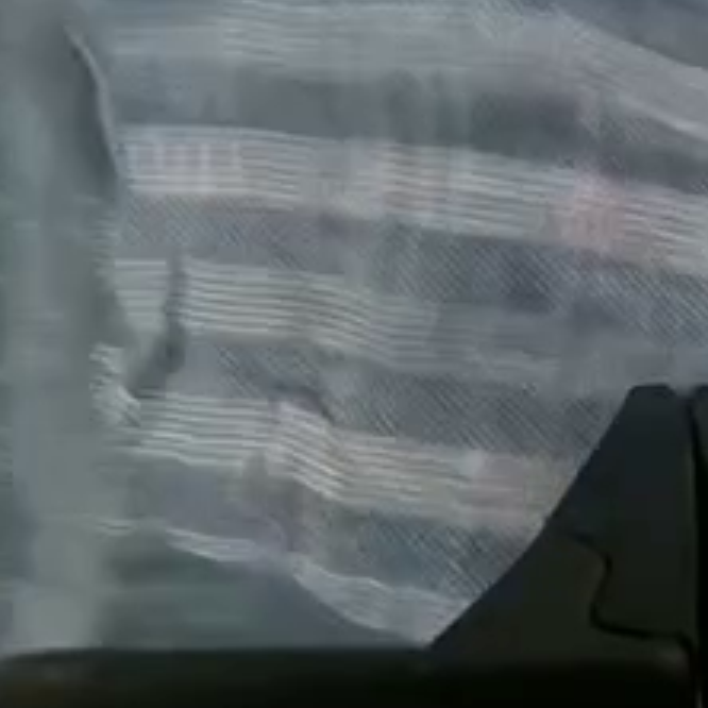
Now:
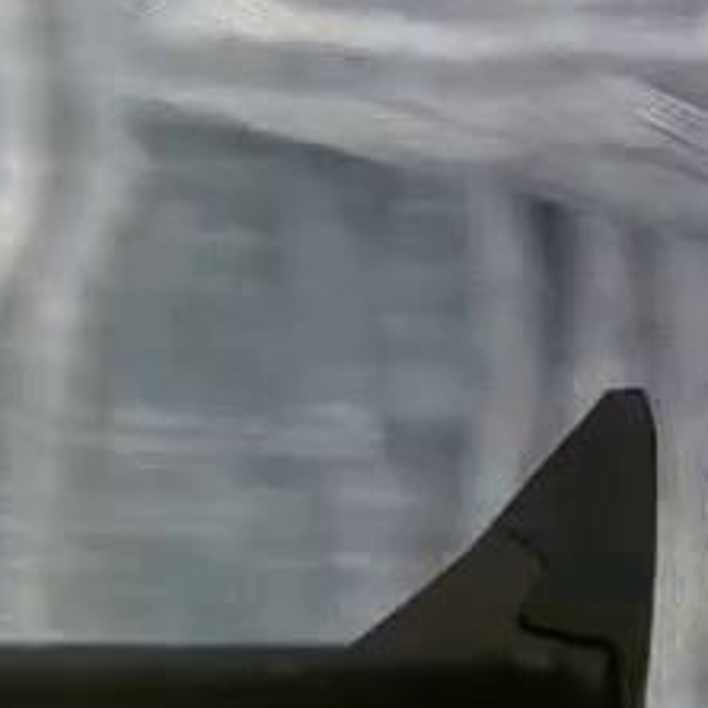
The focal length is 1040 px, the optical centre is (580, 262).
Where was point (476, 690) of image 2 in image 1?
on the gripper
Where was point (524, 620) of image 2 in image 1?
on the gripper
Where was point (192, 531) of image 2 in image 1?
out of view
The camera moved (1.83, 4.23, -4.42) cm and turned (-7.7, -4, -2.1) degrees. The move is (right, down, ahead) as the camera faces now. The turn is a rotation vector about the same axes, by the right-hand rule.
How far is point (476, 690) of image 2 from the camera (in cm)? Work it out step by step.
Match in image 1: it moves with the camera, so can't triangulate
Estimated depth ~ 3.5 cm
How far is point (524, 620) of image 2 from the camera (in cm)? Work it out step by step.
Match in image 1: it moves with the camera, so can't triangulate
Estimated depth ~ 6.0 cm
